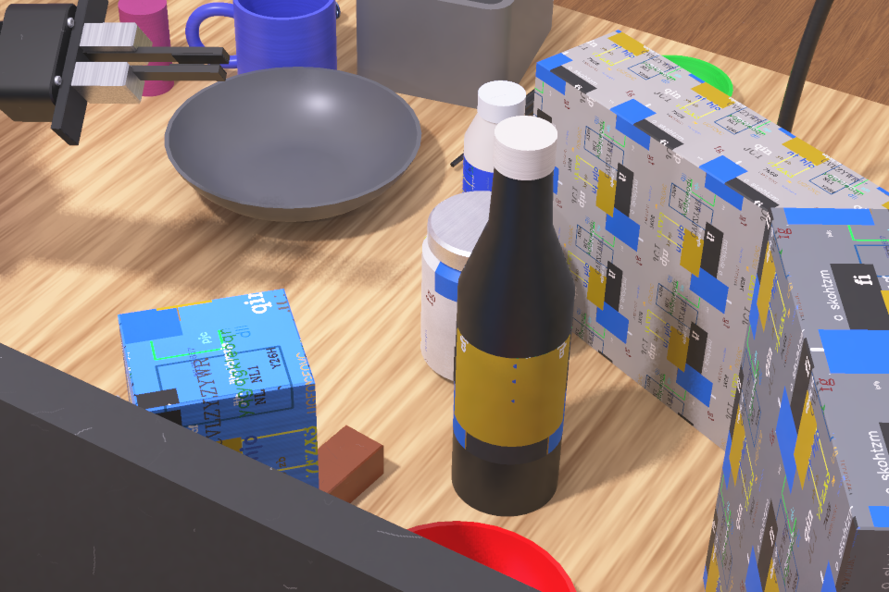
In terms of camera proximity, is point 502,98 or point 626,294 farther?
point 502,98

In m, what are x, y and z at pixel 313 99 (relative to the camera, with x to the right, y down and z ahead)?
(-0.094, -0.141, 1.198)

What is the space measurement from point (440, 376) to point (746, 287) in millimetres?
208

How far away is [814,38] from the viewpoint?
40.71 inches

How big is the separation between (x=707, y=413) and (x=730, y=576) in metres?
0.17

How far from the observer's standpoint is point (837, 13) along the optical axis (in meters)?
2.72

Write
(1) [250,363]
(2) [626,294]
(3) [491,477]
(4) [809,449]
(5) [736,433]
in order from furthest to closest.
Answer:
(2) [626,294] > (3) [491,477] > (5) [736,433] > (1) [250,363] > (4) [809,449]

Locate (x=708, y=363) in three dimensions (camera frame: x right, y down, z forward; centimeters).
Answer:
(14.8, 3.8, 93.6)

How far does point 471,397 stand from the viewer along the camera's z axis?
0.87m

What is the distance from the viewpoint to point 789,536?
681mm

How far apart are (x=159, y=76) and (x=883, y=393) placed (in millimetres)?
425

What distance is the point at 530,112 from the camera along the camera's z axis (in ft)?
3.99

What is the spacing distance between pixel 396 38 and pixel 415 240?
18.9 centimetres

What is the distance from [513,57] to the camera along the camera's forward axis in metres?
1.23

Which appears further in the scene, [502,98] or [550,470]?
[502,98]

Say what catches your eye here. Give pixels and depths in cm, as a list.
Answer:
- mug (274,34): 118.6 cm

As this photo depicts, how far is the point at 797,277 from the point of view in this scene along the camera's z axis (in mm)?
689

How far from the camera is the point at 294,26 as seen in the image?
1183 mm
